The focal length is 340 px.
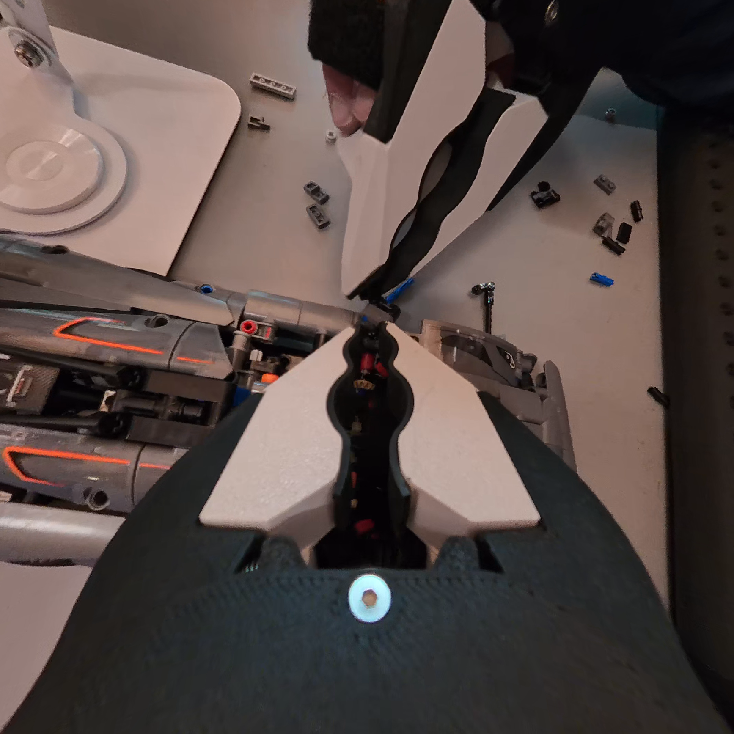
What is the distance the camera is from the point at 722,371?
0.688 feet

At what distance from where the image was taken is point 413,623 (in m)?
0.047

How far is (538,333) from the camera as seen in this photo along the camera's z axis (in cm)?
22.5

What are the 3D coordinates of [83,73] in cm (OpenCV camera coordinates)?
(-19.0, -19.7, 22.9)

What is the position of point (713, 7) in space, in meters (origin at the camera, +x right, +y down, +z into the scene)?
(0.205, -0.212, 0.195)

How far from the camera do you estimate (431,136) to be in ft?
0.375

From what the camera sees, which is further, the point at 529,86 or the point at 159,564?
the point at 529,86

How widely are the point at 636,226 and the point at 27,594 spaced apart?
16.97 inches

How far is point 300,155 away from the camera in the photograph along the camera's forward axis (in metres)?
0.238

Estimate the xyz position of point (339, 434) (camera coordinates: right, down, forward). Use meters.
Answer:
(-0.006, 0.016, 0.082)

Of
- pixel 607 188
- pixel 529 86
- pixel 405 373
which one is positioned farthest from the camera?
pixel 607 188

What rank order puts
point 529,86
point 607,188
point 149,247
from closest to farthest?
1. point 529,86
2. point 149,247
3. point 607,188

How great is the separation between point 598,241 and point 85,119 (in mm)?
362

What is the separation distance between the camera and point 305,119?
0.247m

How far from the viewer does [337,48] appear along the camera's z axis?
112 millimetres

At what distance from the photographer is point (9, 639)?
0.503ft

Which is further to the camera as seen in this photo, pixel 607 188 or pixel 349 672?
pixel 607 188

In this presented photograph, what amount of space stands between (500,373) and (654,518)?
0.142 meters

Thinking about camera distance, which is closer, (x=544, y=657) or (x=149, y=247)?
(x=544, y=657)

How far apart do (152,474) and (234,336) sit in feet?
0.208

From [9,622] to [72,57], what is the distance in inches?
13.17

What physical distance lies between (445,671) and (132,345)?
0.433 feet

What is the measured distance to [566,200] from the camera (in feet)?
0.844
